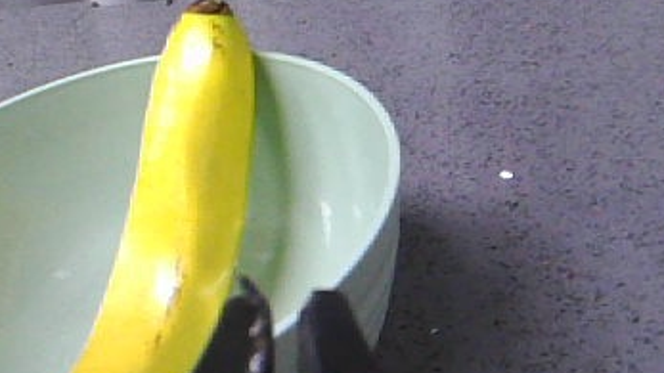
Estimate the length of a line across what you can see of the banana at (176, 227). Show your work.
True size ~ 4.2 cm
Endpoints: (129, 211), (238, 248)
Apparent size = sqrt((238 - 129)**2 + (248 - 211)**2) = 115 px
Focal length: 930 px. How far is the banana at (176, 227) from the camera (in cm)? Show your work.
Distance = focal length * true size / apparent size = 930 * 4.2 / 115 = 34.0 cm
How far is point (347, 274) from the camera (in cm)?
24.2
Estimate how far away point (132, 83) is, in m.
0.384
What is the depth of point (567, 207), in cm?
39.7
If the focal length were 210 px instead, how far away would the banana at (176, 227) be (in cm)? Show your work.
Distance = focal length * true size / apparent size = 210 * 4.2 / 115 = 7.7 cm
